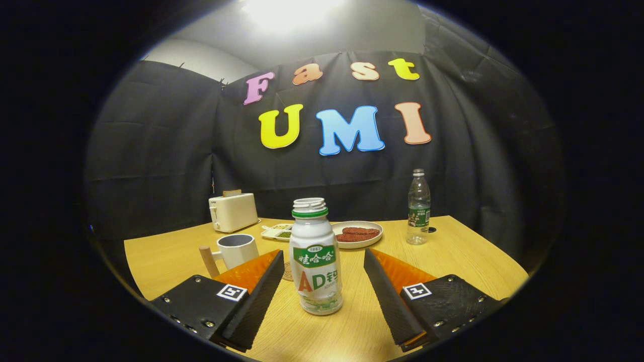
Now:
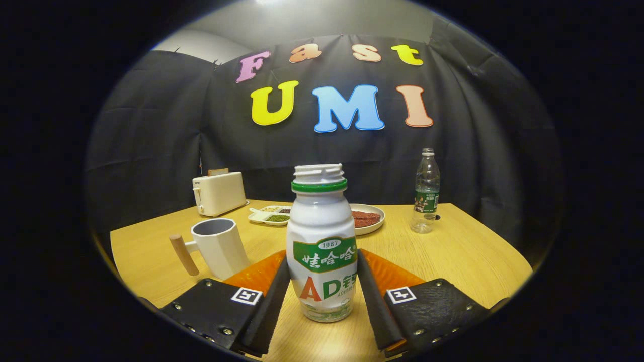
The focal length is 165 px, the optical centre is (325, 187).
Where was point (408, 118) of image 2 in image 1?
[407, 136]
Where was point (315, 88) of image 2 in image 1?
[318, 112]
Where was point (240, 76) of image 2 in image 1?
[247, 98]
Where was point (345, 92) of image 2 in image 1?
[347, 114]
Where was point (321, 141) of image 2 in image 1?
[326, 163]
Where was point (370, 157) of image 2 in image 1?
[372, 176]
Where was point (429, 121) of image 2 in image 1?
[427, 138]
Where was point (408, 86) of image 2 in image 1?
[406, 103]
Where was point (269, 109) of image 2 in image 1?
[277, 133]
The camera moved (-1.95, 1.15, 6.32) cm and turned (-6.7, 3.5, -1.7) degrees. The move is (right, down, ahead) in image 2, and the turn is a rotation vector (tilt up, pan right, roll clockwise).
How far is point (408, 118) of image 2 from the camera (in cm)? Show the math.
In image 1: (407, 136)
Lens distortion: too large to triangulate
Depth ≈ 68.8 cm
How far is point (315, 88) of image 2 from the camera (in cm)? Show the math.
In image 1: (318, 112)
Lens distortion: too large to triangulate
Depth ≈ 76.5 cm
